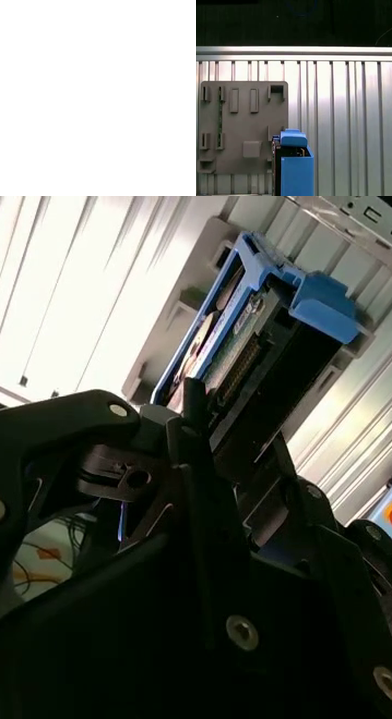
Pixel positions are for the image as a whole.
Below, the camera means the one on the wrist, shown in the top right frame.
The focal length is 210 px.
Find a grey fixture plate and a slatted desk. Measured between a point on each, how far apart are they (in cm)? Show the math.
Grey fixture plate: at (244, 127), depth ≈ 49.0 cm
Slatted desk: at (371, 122), depth ≈ 50.8 cm
Difference in the image plane ≈ 30.7 cm
Depth difference = 50.8 − 49.0 = 1.8 cm
Total distance = √(difference in the image plane² + depth difference²) = √(30.7² + 1.8²) = 30.8 cm
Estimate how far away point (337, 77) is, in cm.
51.2
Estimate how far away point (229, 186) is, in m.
0.492
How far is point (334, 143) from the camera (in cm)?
50.3
